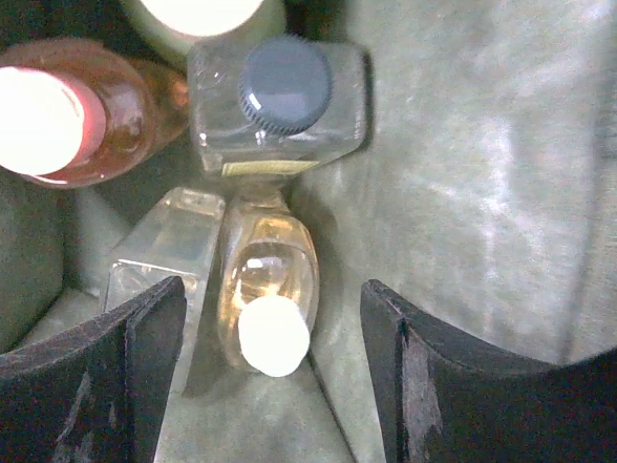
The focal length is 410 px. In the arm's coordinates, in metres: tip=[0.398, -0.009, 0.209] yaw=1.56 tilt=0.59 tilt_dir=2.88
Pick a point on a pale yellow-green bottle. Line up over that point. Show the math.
Pale yellow-green bottle: at (172, 17)
Spot straight below the gripper: (260, 223)
Error right in the picture ≈ -0.033 m
Error up in the picture ≈ 0.090 m
Picture right, in the arm's axes = (cos(yaw), sin(yaw)) = (cos(1.56), sin(1.56)) = (0.011, 1.000)
Picture up, in the arm's axes = (-sin(yaw), cos(yaw)) = (-1.000, 0.011)
Move = error right × picture right + error up × picture up = -0.033 × (0.011, 1.000) + 0.090 × (-1.000, 0.011) = (-0.090, -0.032) m
Goal = tip + move = (0.398, -0.009) + (-0.090, -0.032) = (0.308, -0.041) m
Length of the move = √((-0.090)² + (-0.032)²) = 0.096 m
Lined up to begin with (within 0.02 m)? 0.096 ≥ 0.02, so no
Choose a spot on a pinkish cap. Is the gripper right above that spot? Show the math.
Pinkish cap: at (37, 122)
Spot straight below the gripper: (260, 223)
Error right in the picture ≈ -0.072 m
Error up in the picture ≈ 0.056 m
Picture right, in the arm's axes = (cos(yaw), sin(yaw)) = (cos(1.56), sin(1.56)) = (0.011, 1.000)
Picture up, in the arm's axes = (-sin(yaw), cos(yaw)) = (-1.000, 0.011)
Move = error right × picture right + error up × picture up = -0.072 × (0.011, 1.000) + 0.056 × (-1.000, 0.011) = (-0.057, -0.071) m
Goal = tip + move = (0.398, -0.009) + (-0.057, -0.071) = (0.341, -0.080) m
Length of the move = √((-0.057)² + (-0.071)²) = 0.091 m
Lined up (within 0.02 m)? 0.091 ≥ 0.02, so no
